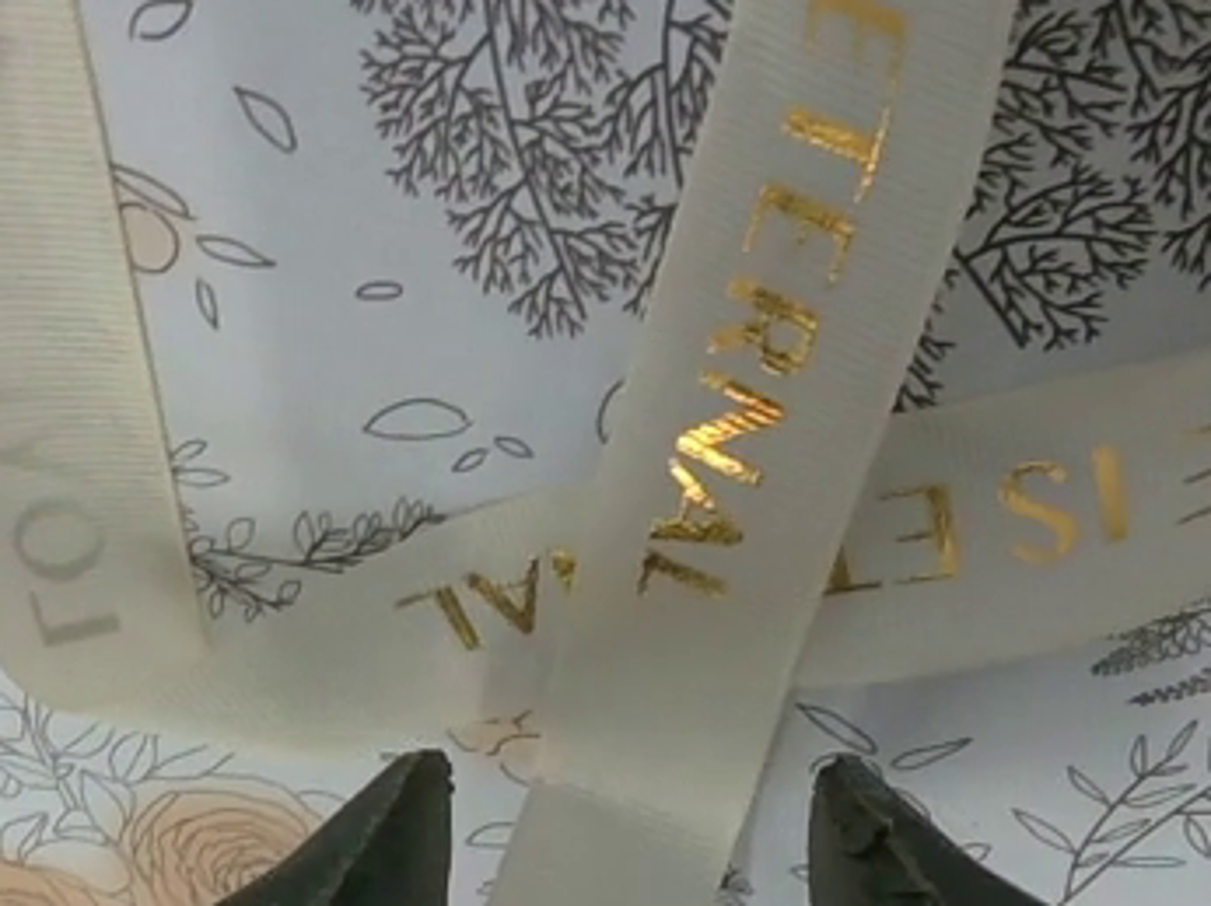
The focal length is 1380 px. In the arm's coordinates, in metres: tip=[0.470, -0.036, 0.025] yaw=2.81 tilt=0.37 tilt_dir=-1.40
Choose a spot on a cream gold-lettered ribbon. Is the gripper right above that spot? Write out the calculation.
Cream gold-lettered ribbon: pixel (764, 536)
Spot straight below the gripper: (637, 748)
Gap right in the image ≈ 0.013 m
Gap up in the image ≈ 0.030 m
Image right, in the arm's axes = (cos(yaw), sin(yaw)) = (cos(2.81), sin(2.81)) = (-0.946, 0.326)
Image up, in the arm's axes = (-sin(yaw), cos(yaw)) = (-0.326, -0.946)
Move = gap right × image right + gap up × image up = 0.013 × (-0.946, 0.326) + 0.030 × (-0.326, -0.946) = (-0.022, -0.024) m
Target = tip + move = (0.470, -0.036) + (-0.022, -0.024) = (0.448, -0.060) m
Length of the move = √((-0.022)² + (-0.024)²) = 0.033 m
Lined up (within 0.02 m)? 0.033 ≥ 0.02, so no
